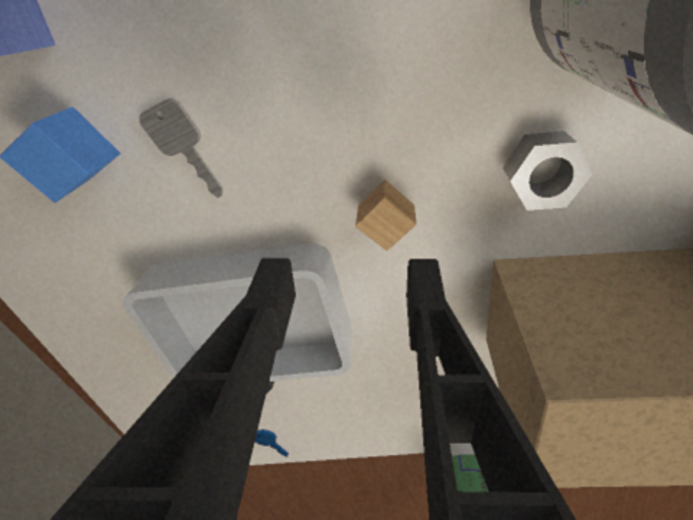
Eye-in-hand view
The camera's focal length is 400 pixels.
Find the real distance, not the image one, between the block at (386, 215) and the box at (667, 367). ~134 mm
What depth does the camera see the tray at (205, 309) at? ~267 mm
How far into the scene is the key at (178, 137), counting from the camera? ~203 mm
